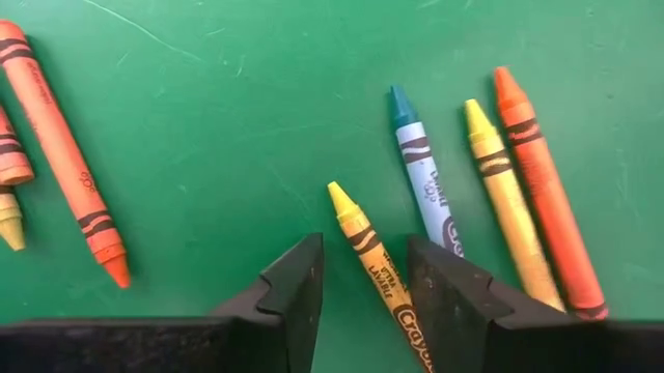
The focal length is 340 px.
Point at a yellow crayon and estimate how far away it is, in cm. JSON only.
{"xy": [365, 254], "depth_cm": 10.3}
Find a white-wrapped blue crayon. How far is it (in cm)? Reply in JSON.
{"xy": [425, 181], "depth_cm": 10.4}
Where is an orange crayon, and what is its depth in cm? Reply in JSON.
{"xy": [540, 187], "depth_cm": 10.4}
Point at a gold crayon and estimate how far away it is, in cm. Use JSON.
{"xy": [501, 197], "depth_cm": 10.3}
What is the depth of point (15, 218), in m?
0.107
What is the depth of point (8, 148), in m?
0.106
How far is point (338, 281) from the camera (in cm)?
11.1
